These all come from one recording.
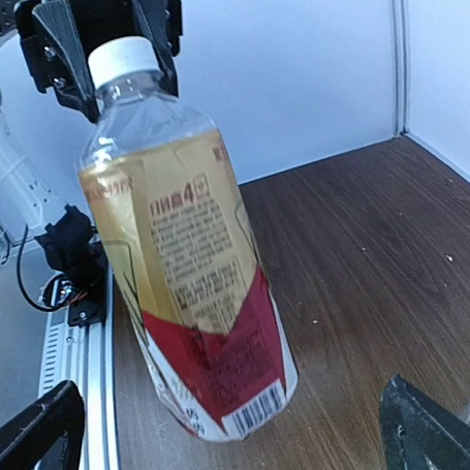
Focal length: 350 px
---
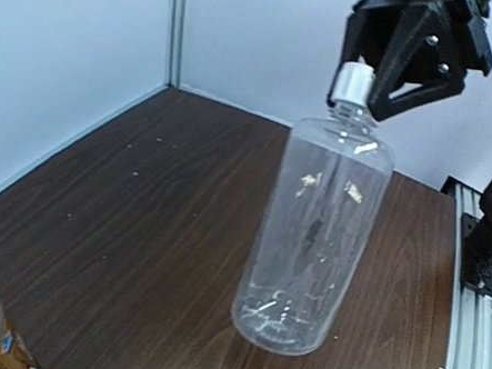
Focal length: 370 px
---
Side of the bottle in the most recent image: right.
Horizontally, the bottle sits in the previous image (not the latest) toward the left.
